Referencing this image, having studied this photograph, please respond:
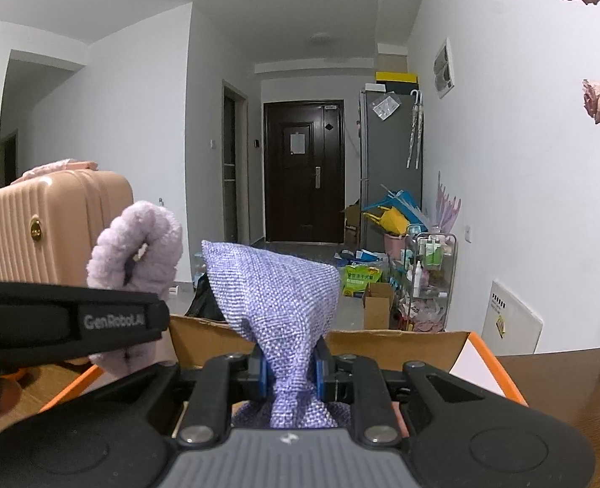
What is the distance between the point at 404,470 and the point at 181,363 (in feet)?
1.107

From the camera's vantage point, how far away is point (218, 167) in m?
3.140

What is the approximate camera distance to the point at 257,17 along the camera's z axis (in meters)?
2.654

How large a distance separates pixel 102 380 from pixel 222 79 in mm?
3496

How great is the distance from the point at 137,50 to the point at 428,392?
3331mm

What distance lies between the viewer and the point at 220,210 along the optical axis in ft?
10.689

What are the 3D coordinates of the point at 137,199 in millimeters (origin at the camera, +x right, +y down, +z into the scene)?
(-1474, -432, 2575)

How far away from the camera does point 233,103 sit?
3.640 m

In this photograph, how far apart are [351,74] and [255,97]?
1.438 m

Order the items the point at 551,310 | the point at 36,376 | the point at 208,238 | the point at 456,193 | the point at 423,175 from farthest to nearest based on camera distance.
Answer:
the point at 208,238
the point at 423,175
the point at 456,193
the point at 551,310
the point at 36,376

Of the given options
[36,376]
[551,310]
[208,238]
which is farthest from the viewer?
[208,238]

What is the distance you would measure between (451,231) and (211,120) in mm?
2407

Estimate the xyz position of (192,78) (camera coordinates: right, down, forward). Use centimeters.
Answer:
(-94.0, -149.4, 240.5)

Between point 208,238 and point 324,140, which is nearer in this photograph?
point 208,238

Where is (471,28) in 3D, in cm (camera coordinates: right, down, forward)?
(86.1, -110.0, 111.6)

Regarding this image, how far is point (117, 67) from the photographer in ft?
7.716

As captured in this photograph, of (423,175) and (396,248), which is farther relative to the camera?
(423,175)

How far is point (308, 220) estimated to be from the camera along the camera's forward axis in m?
4.678

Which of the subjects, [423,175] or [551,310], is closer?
[551,310]

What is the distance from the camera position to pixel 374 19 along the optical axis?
2614mm

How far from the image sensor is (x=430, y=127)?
7.341ft

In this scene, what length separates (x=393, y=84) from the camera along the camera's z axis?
2.560 m

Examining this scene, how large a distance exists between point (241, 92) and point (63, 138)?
224.1cm
